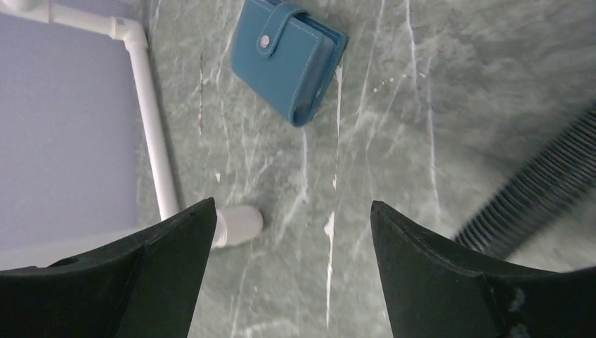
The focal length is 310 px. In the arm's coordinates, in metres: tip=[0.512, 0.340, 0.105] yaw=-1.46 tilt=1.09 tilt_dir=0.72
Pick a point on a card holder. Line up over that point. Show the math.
Card holder: at (288, 48)
Where the gripper would land: (387, 190)
Offset right in the image ≈ -0.066 m
Offset up in the image ≈ 0.102 m
Image right, in the arm's axes = (cos(yaw), sin(yaw)) = (cos(-1.46), sin(-1.46)) = (0.111, -0.994)
Image up, in the arm's axes = (-sin(yaw), cos(yaw)) = (0.994, 0.111)
Move = offset right · image right + offset up · image up = -0.066 · (0.111, -0.994) + 0.102 · (0.994, 0.111) = (0.094, 0.077) m
Goal = tip + move = (0.512, 0.340) + (0.094, 0.077) = (0.606, 0.417) m
Distance to move = √(0.094² + 0.077²) = 0.122 m
Lined up already (within 0.02 m)? 0.122 ≥ 0.02, so no
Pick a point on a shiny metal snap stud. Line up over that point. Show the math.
Shiny metal snap stud: at (263, 41)
Where the gripper would land: (387, 190)
Offset right in the image ≈ -0.089 m
Offset up in the image ≈ 0.112 m
Image right, in the arm's axes = (cos(yaw), sin(yaw)) = (cos(-1.46), sin(-1.46)) = (0.111, -0.994)
Image up, in the arm's axes = (-sin(yaw), cos(yaw)) = (0.994, 0.111)
Move = offset right · image right + offset up · image up = -0.089 · (0.111, -0.994) + 0.112 · (0.994, 0.111) = (0.101, 0.101) m
Goal = tip + move = (0.512, 0.340) + (0.101, 0.101) = (0.613, 0.441) m
Distance to move = √(0.101² + 0.101²) = 0.143 m
Lined up already (within 0.02 m)? 0.143 ≥ 0.02, so no
